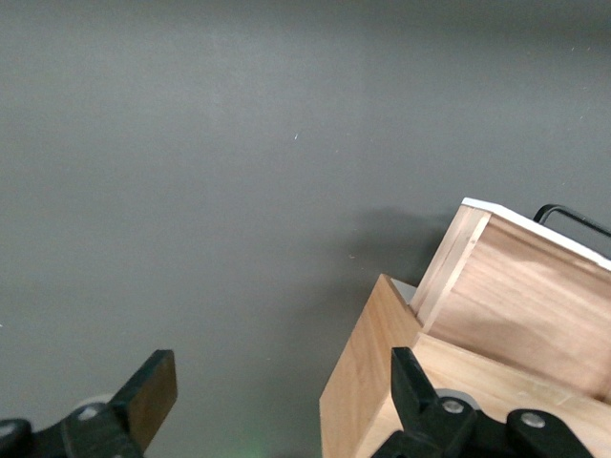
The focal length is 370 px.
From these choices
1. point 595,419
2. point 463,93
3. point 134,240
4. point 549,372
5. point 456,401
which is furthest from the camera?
point 134,240

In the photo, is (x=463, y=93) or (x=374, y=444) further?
(x=463, y=93)

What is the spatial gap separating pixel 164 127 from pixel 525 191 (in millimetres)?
560

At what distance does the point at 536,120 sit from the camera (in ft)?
1.794

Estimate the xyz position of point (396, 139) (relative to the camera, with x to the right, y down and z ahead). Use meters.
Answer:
(0.132, -0.140, 0.553)

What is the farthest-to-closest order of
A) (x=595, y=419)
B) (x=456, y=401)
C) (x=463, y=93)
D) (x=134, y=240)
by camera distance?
(x=134, y=240) → (x=463, y=93) → (x=595, y=419) → (x=456, y=401)

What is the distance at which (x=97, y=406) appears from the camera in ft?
0.358

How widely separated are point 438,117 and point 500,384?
0.367 metres

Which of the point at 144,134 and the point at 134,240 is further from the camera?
the point at 134,240

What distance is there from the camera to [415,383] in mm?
122

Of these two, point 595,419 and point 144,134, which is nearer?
point 595,419

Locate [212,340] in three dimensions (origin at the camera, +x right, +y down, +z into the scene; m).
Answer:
(-0.164, 0.183, 0.631)

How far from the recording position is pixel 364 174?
0.565 metres

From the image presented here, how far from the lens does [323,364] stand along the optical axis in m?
0.643

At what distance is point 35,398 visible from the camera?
0.658m

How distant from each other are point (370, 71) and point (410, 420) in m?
0.508

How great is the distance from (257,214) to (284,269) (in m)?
0.100

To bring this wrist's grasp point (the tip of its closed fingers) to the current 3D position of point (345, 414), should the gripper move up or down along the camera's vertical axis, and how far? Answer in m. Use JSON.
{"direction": "down", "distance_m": 0.191}

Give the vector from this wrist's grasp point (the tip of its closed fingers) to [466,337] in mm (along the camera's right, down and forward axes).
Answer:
(219, 75, 321)

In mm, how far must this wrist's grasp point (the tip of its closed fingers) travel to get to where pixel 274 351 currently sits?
495

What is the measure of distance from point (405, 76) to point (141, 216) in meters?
0.451

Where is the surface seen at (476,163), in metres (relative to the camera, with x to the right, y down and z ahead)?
(0.257, -0.106, 0.562)

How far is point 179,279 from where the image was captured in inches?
23.80

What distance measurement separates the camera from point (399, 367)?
0.137m

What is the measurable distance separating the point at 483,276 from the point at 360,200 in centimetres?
20.7

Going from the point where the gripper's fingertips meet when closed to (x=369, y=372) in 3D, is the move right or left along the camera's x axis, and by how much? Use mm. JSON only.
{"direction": "right", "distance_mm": 91}

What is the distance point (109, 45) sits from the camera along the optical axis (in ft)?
1.712
